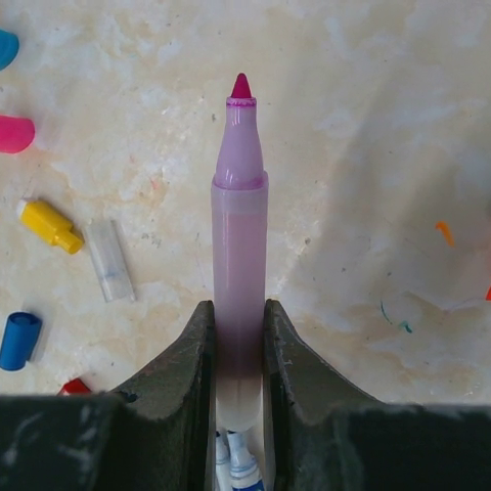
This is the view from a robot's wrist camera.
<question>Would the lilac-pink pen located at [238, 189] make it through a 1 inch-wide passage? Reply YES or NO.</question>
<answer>YES.</answer>
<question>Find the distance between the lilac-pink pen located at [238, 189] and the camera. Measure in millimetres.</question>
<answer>104 millimetres.</answer>
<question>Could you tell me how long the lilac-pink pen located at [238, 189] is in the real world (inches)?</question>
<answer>3.9 inches.</answer>
